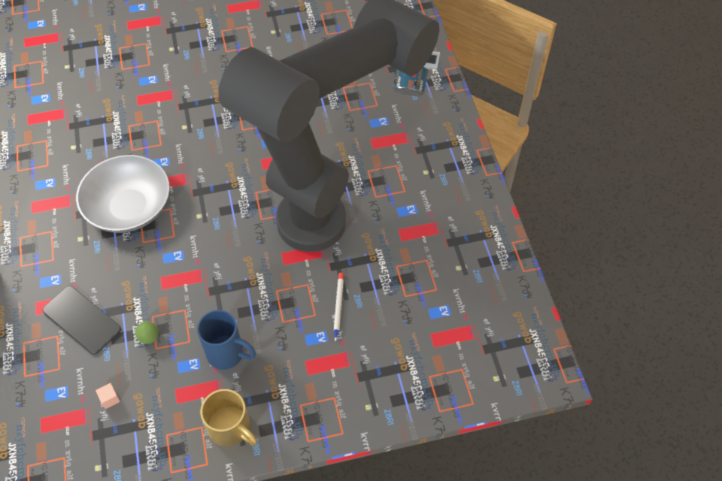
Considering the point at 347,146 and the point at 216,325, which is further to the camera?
the point at 347,146

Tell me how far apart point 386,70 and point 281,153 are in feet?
2.061

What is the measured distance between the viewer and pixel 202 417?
1.494 meters

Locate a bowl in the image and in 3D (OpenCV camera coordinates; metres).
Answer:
(122,193), at (-0.500, -0.099, 1.834)

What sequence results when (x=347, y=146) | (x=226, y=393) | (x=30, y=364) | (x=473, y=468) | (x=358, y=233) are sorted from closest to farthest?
(x=226, y=393)
(x=30, y=364)
(x=358, y=233)
(x=347, y=146)
(x=473, y=468)

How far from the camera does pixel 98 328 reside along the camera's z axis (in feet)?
5.452

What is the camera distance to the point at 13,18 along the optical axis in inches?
83.26

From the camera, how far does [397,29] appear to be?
4.983 feet

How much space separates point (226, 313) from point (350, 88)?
67.5cm

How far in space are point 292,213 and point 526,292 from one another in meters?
0.487

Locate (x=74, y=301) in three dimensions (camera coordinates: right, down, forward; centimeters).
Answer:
(-55.5, 11.9, 169.3)

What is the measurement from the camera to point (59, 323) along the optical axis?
1.668 metres

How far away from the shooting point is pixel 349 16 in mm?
2115

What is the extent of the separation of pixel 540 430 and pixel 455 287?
0.973 m

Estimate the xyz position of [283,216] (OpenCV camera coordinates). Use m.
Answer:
(-0.157, -0.049, 1.766)

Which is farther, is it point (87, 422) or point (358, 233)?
point (358, 233)

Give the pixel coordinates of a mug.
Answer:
(218, 333)

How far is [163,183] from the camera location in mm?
1817

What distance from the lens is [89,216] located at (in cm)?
177.7
